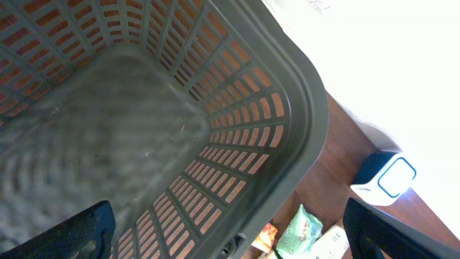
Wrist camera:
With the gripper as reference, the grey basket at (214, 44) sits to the left.
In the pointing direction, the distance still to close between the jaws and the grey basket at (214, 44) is 208 millimetres.
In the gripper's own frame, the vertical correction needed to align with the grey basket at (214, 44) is 44 millimetres up.
